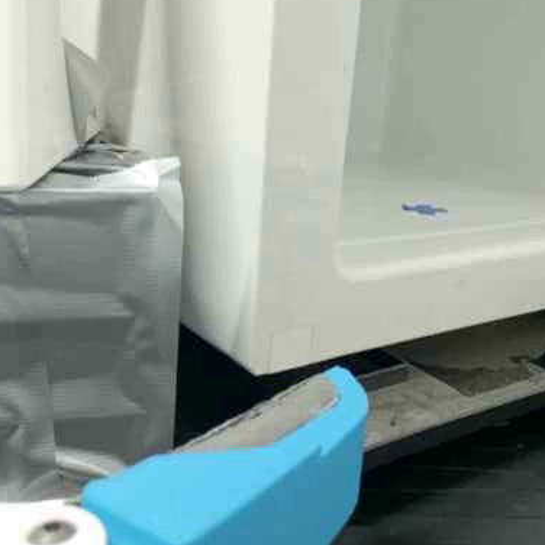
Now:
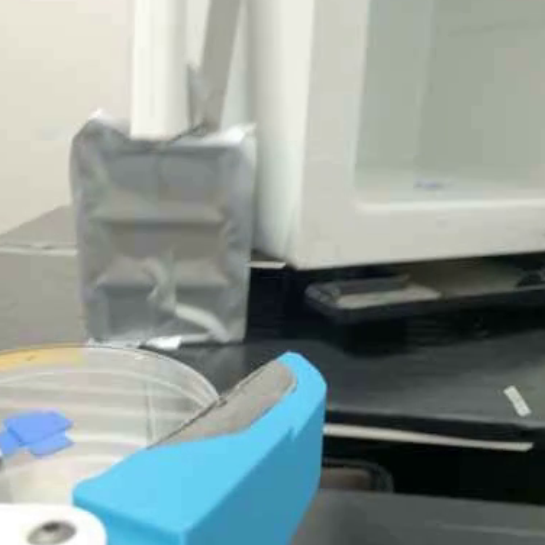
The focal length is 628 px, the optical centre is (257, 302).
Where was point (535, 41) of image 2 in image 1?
[537, 12]
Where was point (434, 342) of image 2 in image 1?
[459, 475]
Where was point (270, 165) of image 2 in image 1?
[206, 211]
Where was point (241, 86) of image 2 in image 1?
[158, 79]
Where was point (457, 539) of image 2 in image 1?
out of view
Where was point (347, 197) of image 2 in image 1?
[328, 263]
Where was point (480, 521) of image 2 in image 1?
out of view
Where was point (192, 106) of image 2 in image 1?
[77, 114]
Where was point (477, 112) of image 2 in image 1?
[459, 100]
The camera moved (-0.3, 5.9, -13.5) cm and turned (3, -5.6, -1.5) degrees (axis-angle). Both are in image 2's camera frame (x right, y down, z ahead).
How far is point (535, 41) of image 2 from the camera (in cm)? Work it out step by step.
Same point in image 1: (537, 12)
Lens distortion: small
Without the rotation = (537, 12) rotated by (-3, 5.6, 1.5) degrees = (614, 46)
Disparity in x = 614 - 535 = 79 px
Pixels from centre = 614 - 257 = 357 px
Depth = (focal length · move right - pixels from centre · move ahead) / disparity = (628 · (-0.3) - 357 · (-13.5)) / 79 = (-188.4 - (-4819.5)) / 79 = 4631.1 / 79 = 58.6 cm
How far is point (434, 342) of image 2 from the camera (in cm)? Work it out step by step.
Same point in image 1: (459, 475)
Lens distortion: small
Without the rotation = (459, 475) rotated by (-3, 5.6, 1.5) degrees = (528, 525)
Disparity in y = 525 - 342 = 183 px
Pixels from centre = 525 - 302 = 223 px
Depth = (focal length · move down - pixels from centre · move ahead) / disparity = (628 · 5.9 - 223 · (-13.5)) / 183 = (3705.2 - (-3010.5)) / 183 = 6715.7 / 183 = 36.7 cm
